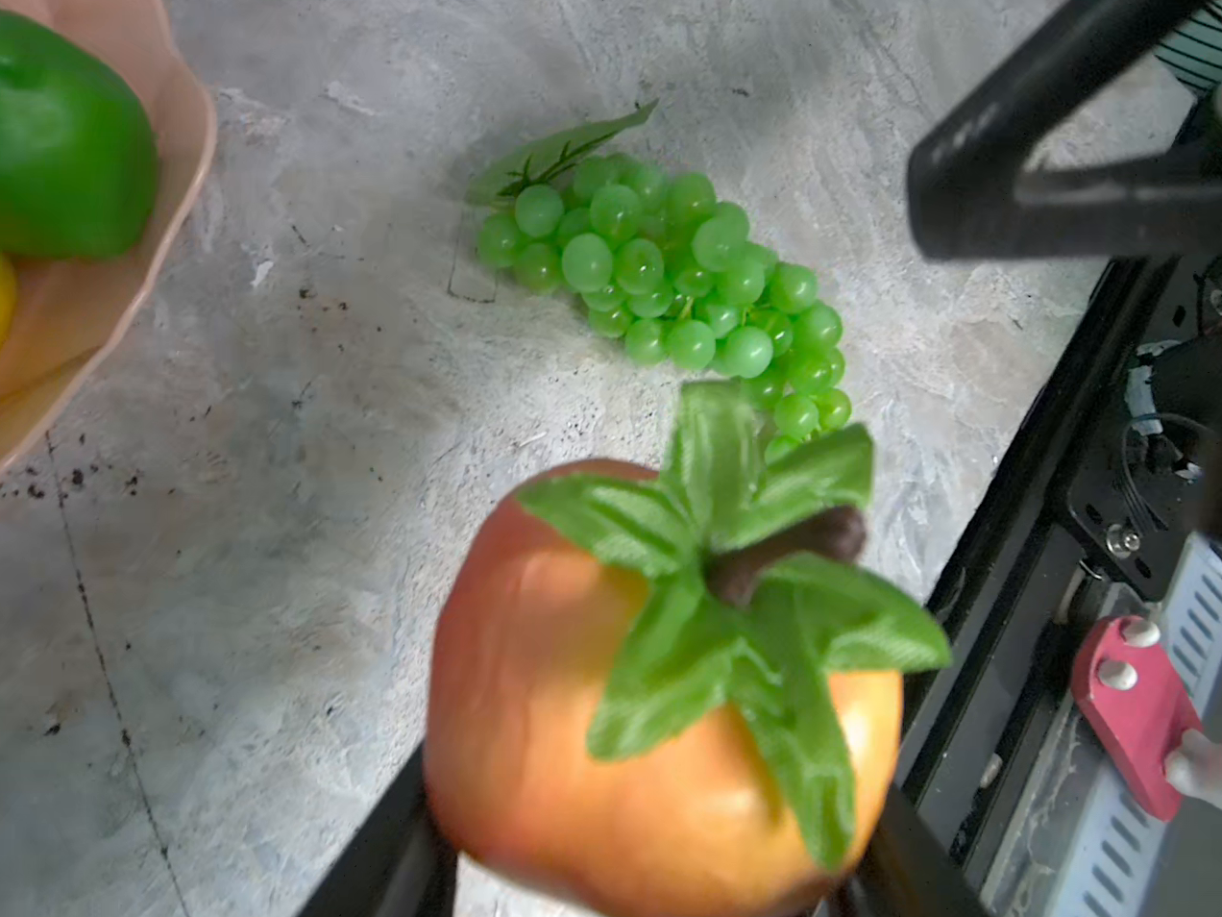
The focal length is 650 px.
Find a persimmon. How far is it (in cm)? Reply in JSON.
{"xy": [660, 693], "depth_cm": 5.9}
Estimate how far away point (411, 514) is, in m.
0.24
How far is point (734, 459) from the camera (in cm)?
7.1
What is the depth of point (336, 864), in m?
0.06
